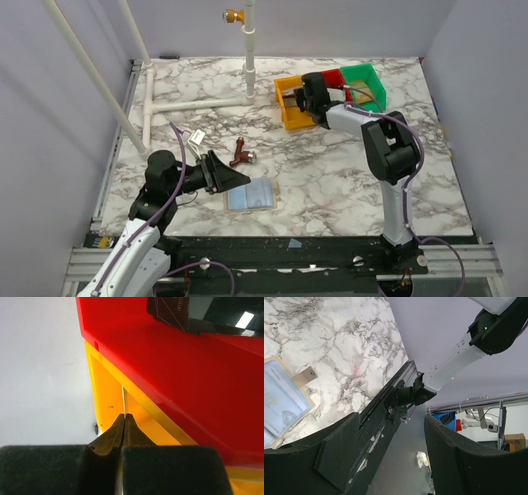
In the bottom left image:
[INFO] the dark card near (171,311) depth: 13 cm
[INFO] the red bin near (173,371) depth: 8 cm
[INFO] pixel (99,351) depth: 12 cm
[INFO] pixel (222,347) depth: 10 cm
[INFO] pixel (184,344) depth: 11 cm
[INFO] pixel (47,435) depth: 52 cm
